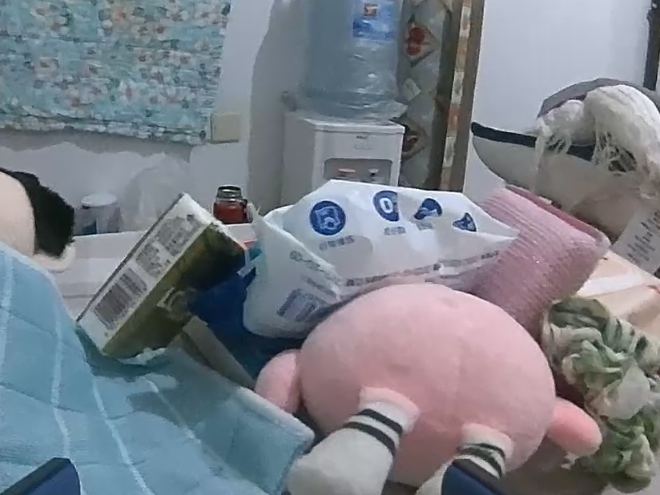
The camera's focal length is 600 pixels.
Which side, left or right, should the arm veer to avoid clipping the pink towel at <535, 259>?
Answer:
Left
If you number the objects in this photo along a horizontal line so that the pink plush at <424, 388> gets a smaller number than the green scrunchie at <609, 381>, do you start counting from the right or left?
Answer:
Left
